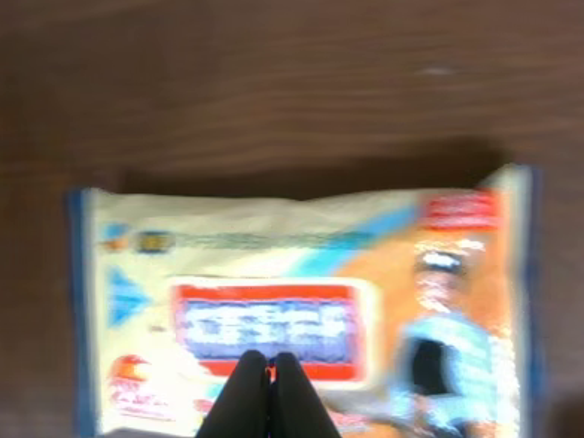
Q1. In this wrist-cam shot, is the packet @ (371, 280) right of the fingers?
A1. yes

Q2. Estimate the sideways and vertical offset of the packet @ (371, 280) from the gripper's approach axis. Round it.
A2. right 4 centimeters; down 4 centimeters

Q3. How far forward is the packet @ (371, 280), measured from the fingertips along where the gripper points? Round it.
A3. roughly 9 centimeters

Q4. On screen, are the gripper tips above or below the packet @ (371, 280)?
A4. below

